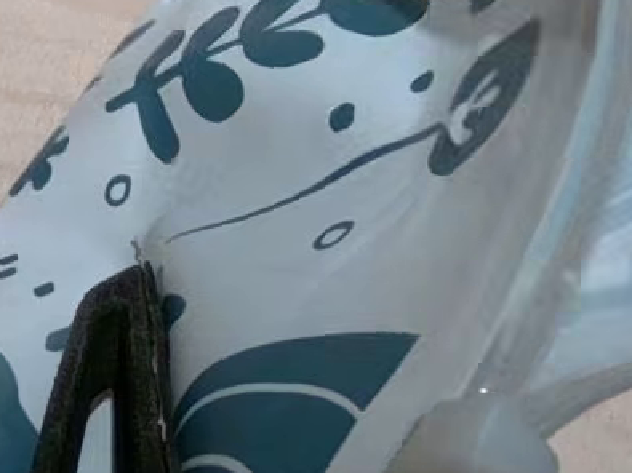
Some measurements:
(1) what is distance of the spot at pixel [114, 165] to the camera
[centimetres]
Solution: 14.0 centimetres
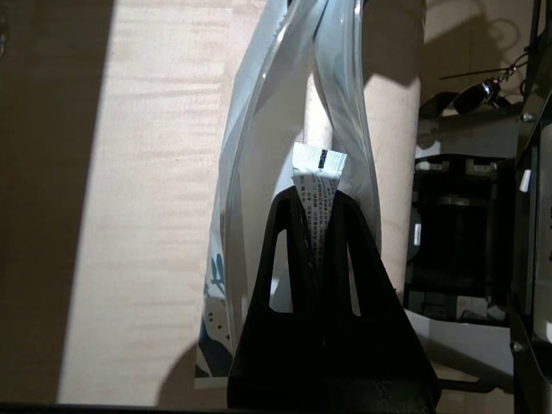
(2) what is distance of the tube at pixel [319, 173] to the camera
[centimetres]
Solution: 11.1 centimetres
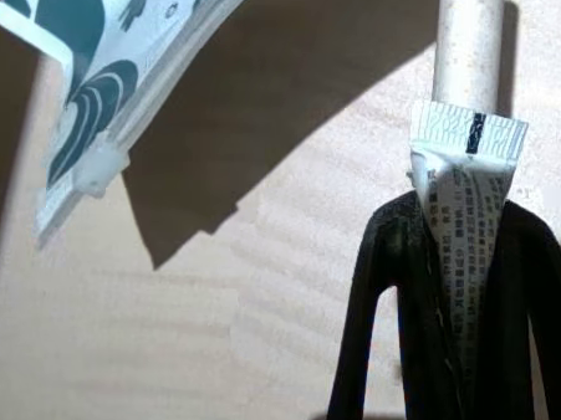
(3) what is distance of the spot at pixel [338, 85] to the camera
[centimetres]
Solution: 23.6 centimetres
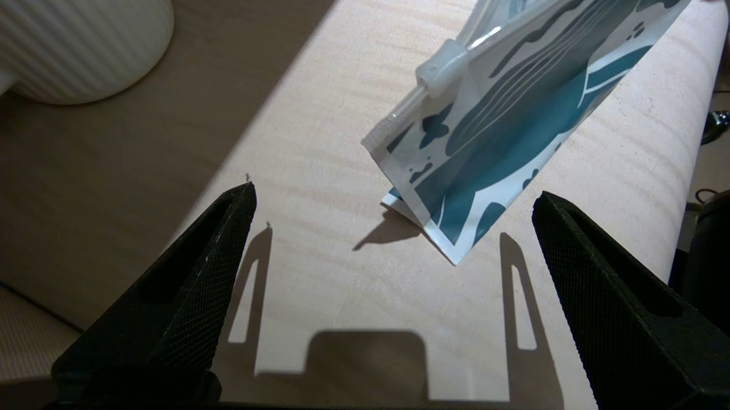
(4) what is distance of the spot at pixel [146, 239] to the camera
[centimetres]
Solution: 15.8 centimetres
